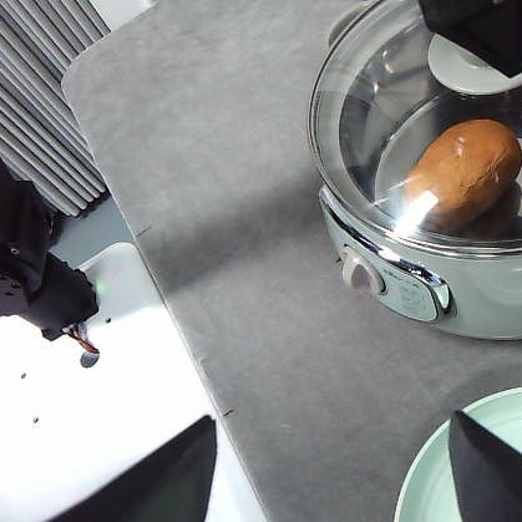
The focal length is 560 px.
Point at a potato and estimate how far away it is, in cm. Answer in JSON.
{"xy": [465, 171], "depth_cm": 37.1}
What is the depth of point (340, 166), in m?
0.375
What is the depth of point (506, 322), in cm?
36.4
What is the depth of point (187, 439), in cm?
11.1
